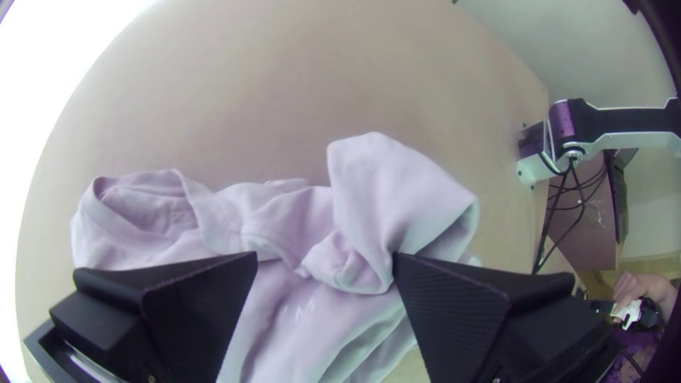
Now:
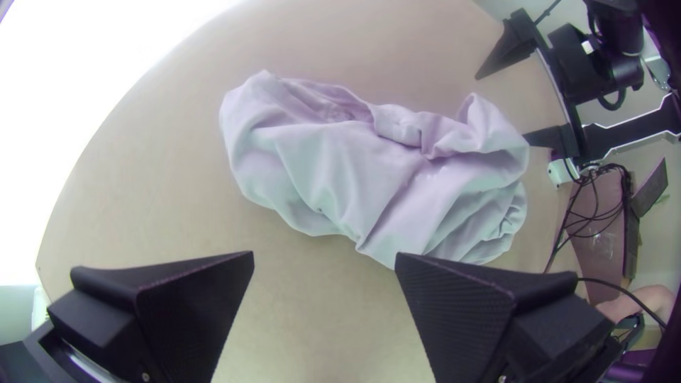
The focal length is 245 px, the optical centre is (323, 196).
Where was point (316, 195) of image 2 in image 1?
hidden
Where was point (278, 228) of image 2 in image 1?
hidden
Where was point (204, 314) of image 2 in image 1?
on the gripper
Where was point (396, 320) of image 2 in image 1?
out of view
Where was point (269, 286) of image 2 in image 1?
out of view
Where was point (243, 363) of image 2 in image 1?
out of view
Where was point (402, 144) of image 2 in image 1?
hidden
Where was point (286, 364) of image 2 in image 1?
out of view
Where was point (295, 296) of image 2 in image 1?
out of view
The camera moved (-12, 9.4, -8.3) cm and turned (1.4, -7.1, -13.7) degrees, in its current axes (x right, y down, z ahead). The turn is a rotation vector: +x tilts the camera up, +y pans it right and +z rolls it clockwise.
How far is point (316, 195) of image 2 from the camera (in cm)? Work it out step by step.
In image 1: hidden, so can't triangulate
Depth by eye ≈ 21.2 cm
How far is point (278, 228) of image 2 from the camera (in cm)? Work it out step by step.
In image 1: hidden, so can't triangulate
Depth by eye ≈ 27.9 cm
